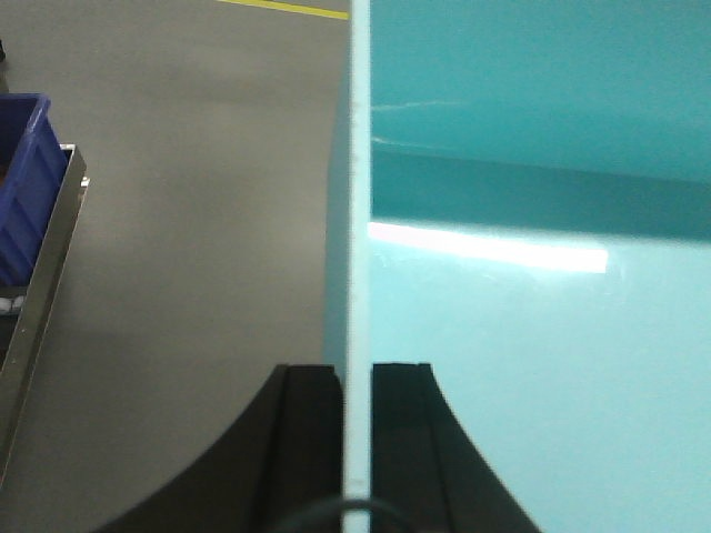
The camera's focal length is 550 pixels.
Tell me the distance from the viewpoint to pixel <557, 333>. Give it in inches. 9 inches.
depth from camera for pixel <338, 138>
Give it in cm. 15 centimetres.
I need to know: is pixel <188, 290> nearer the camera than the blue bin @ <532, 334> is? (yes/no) No.
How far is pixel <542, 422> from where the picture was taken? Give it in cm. 21 centimetres.
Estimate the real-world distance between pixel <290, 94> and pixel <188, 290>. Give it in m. 0.89 metres.
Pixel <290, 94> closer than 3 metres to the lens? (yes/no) Yes.
